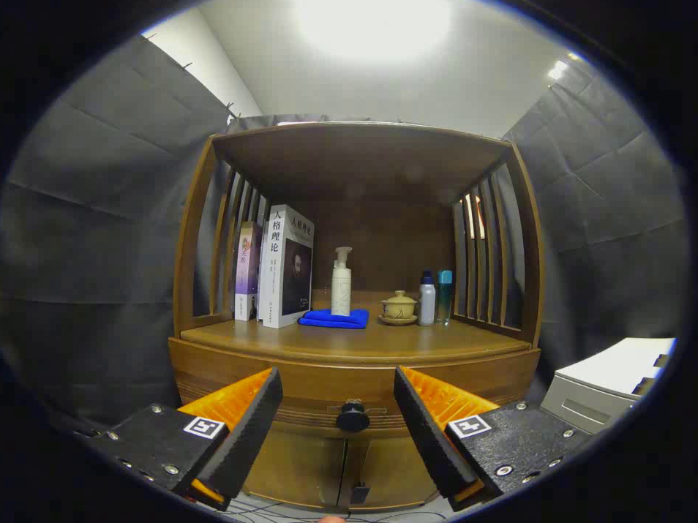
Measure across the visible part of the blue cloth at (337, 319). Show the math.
Actual size ~ 14.1 cm
Endpoints: (298, 319), (368, 319)
Size in the image = 368 - 298 = 70 px
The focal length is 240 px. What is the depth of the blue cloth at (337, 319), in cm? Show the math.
Depth = focal length * actual size / size in the image = 240 * 14.1 / 70 = 48.3 cm
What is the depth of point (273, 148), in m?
0.378
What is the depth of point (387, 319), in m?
0.496
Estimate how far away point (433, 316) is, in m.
0.485
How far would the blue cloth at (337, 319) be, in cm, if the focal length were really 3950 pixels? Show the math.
Depth = focal length * actual size / size in the image = 3950 * 14.1 / 70 = 795.6 cm
